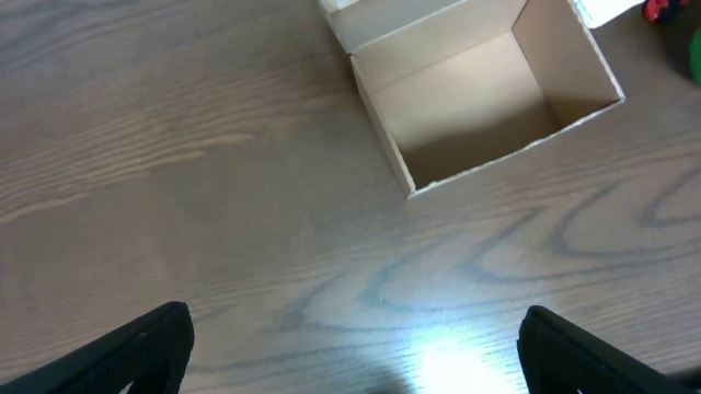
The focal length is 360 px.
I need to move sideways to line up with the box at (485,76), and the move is one hundred fifty millimetres to the right.
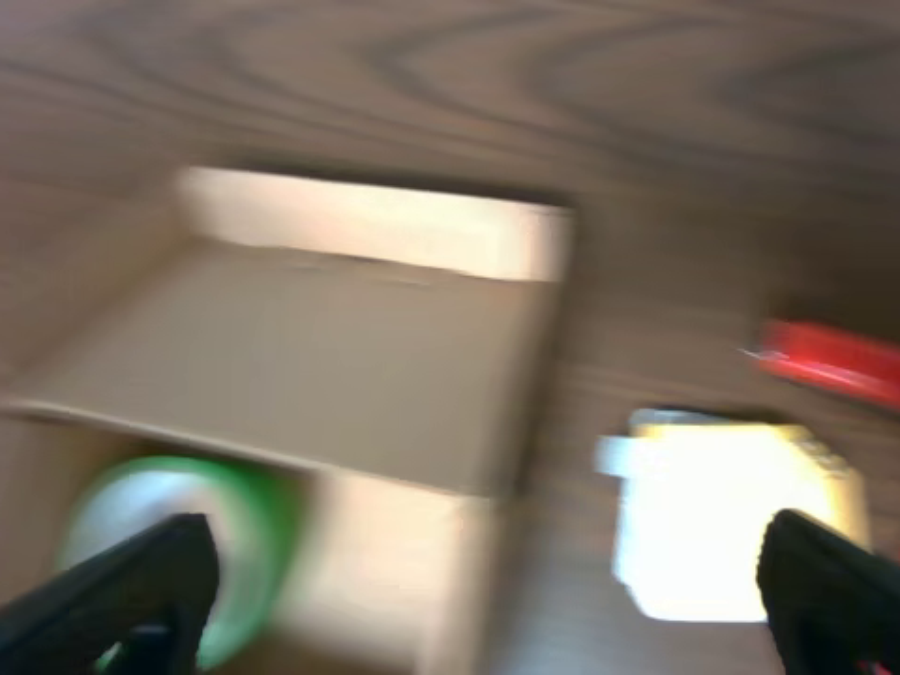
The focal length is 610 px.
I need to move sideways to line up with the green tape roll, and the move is one hundred fifty-two millimetres to the left.
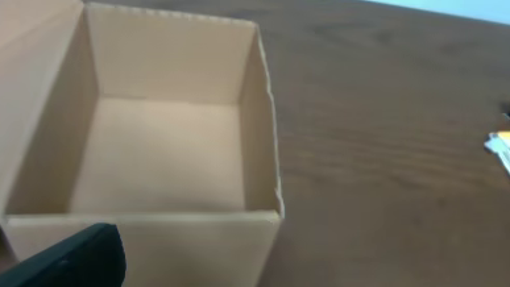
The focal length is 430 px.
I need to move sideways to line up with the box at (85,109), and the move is one hundred eighty-six millimetres to the left.
